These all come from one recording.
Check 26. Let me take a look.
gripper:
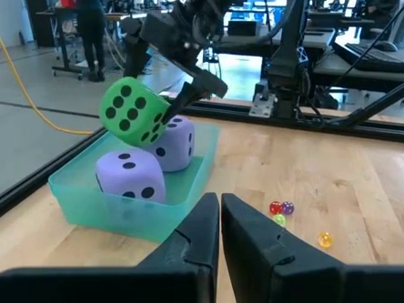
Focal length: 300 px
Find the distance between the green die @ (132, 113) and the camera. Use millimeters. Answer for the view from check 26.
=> 404
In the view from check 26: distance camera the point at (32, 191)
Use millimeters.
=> 447
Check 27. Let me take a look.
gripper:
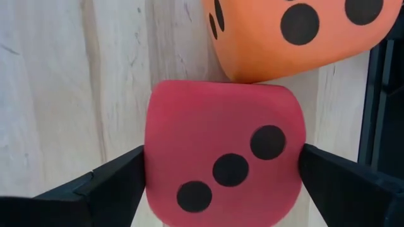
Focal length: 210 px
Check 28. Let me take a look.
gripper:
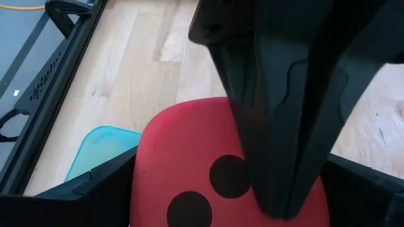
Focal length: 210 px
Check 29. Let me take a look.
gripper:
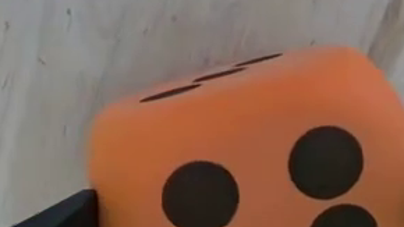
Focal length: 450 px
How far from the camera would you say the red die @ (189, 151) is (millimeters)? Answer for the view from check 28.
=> 78
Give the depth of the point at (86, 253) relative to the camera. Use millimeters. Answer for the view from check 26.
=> 348
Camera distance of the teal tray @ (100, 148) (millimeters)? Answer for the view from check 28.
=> 247
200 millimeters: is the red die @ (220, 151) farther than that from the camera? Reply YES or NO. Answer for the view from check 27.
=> NO
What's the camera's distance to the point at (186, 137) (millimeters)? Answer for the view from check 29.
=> 100
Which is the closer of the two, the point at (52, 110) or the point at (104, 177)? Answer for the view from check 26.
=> point at (104, 177)
